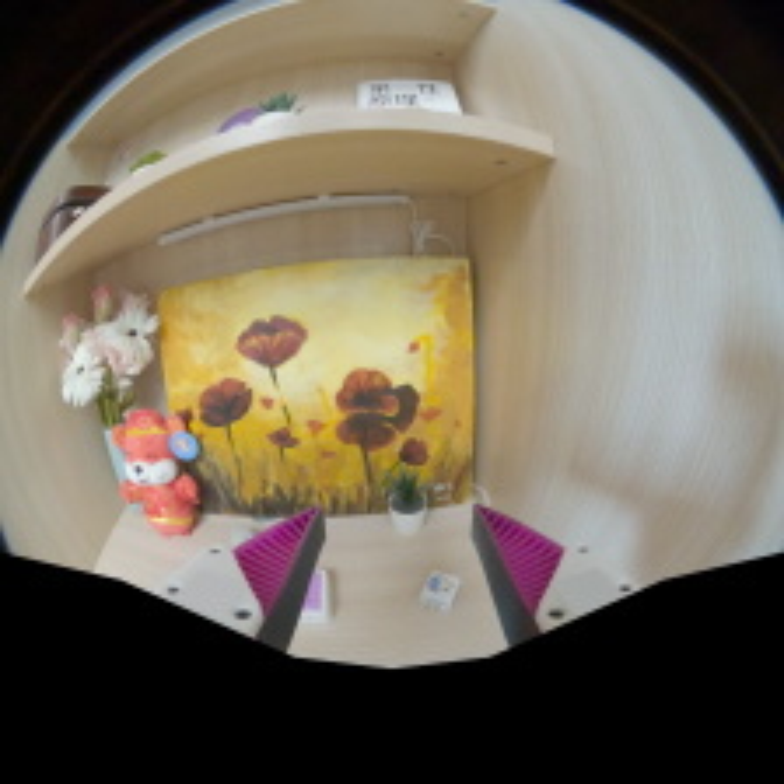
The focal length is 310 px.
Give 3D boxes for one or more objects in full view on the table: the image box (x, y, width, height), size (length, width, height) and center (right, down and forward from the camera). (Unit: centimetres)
small white card: [420, 570, 42, 42]; [4.7, 4.4, 2.7]; [6.3, 25.9, 33.2] cm

